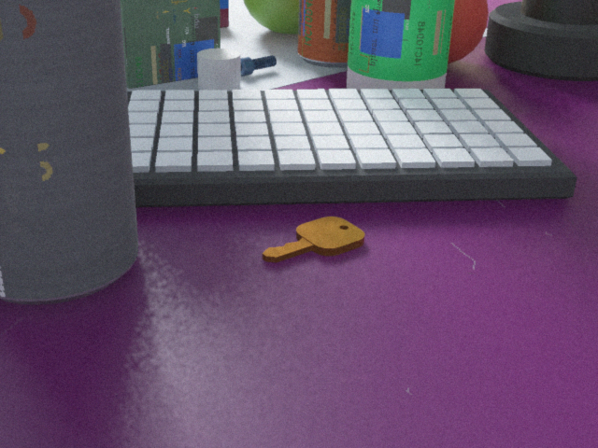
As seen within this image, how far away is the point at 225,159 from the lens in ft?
1.199

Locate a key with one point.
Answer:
[320,240]

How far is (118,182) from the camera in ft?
0.923

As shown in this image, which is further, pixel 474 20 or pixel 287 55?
pixel 287 55

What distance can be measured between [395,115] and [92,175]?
0.204 m

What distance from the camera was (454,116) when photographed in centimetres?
42.8

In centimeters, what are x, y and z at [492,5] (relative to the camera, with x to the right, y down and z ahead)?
(19.1, -21.6, 77.6)

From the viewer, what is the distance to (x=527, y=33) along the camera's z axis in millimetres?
549

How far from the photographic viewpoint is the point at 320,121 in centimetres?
41.5

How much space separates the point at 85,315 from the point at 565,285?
0.599 ft

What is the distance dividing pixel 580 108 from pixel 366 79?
0.137 meters

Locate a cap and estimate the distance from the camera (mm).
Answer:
[219,69], 498 mm

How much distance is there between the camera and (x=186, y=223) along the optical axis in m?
0.345

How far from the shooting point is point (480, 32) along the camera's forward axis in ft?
1.811

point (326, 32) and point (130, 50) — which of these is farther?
point (326, 32)

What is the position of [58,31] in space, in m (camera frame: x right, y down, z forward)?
(-0.074, -0.059, 0.242)

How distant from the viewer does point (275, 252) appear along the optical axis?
0.317 metres

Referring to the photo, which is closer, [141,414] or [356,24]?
[141,414]

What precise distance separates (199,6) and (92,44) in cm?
27.3
